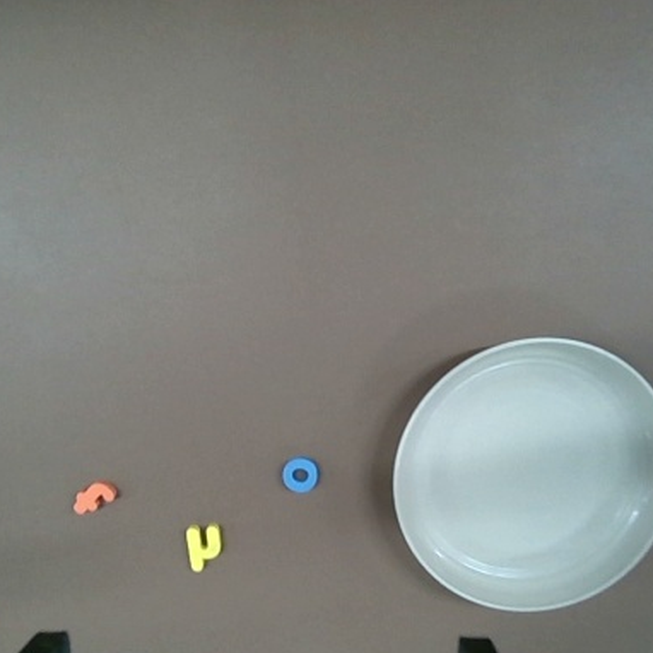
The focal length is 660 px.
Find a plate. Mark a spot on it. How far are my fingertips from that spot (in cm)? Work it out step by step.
Where the fingertips would meet: at (270, 652), depth ≈ 16.4 cm
Plate: at (535, 469), depth ≈ 47.6 cm
Ahead = object depth - fingertip depth = 47.6 - 16.4 = 31.2 cm
Right of the fingertips ≈ 17.1 cm
Down from the fingertips ≈ -1.8 cm
Straight-line distance = √(ahead² + right² + down²) = √(31.2² + 17.1² + (-1.8)²) = 35.6 cm
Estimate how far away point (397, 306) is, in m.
0.455
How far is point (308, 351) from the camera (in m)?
0.461
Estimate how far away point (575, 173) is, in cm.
43.8
